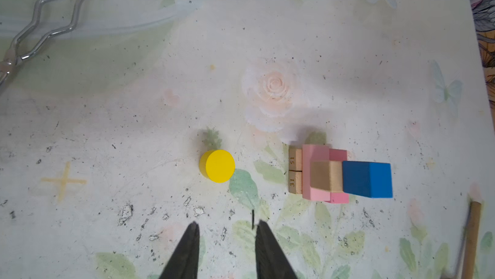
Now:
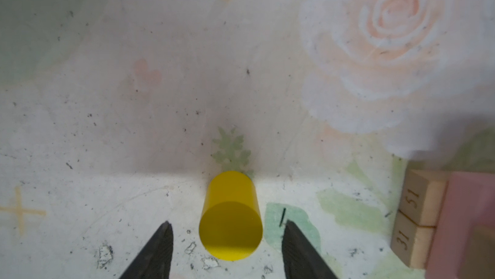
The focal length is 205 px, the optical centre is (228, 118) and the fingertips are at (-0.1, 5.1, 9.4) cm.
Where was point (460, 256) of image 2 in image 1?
[309, 176]
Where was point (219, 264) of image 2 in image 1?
[204, 212]
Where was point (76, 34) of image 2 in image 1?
[135, 73]
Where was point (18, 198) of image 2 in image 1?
[66, 171]
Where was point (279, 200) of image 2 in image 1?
[236, 166]
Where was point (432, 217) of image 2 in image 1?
[300, 166]
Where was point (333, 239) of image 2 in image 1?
[263, 189]
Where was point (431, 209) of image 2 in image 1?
[299, 162]
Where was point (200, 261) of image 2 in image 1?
[192, 210]
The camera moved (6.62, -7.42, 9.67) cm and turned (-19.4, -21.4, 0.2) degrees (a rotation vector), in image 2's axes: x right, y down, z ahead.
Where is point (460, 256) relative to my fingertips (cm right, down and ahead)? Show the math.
In image 1: (309, 176)
Lens distortion: small
Corrected for the turn = (309, 176) rotated by (19.4, 21.4, -0.2) degrees = (413, 109)
Disparity in y = 109 - 256 = -147 px
Pixels from centre = 109 - 118 = -9 px
Depth = (focal length * move down - pixels from centre * move ahead) / disparity = (205 * (-7.42) - (-9) * 9.67) / (-147) = (-1521.1 - (-87.03)) / (-147) = -1434.07 / (-147) = 9.8 cm
Right of the camera ≈ 11.1 cm
Down from the camera ≈ 6.1 cm
Offset = (right, down, depth) - fingertips = (11.1, 6.1, 9.8) - (-0.1, 5.1, 9.4) = (11.2, 1.0, 0.4) cm
Between the fingers? no
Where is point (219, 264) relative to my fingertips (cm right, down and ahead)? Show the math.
In image 1: (204, 212)
Lens distortion: small
Corrected for the turn = (204, 212) rotated by (19.4, 21.4, -0.2) degrees = (281, 137)
Disparity in y = 137 - 264 = -127 px
Pixels from centre = 137 - 118 = 19 px
Depth = (focal length * move down - pixels from centre * move ahead) / disparity = (205 * (-7.42) - 19 * 9.67) / (-127) = (-1521.1 - 183.73) / (-127) = -1704.83 / (-127) = 13.4 cm
Right of the camera ≈ -0.6 cm
Down from the camera ≈ 8.9 cm
Offset = (right, down, depth) - fingertips = (-0.6, 8.9, 13.4) - (-0.1, 5.1, 9.4) = (-0.5, 3.8, 4.0) cm
Between the fingers? no
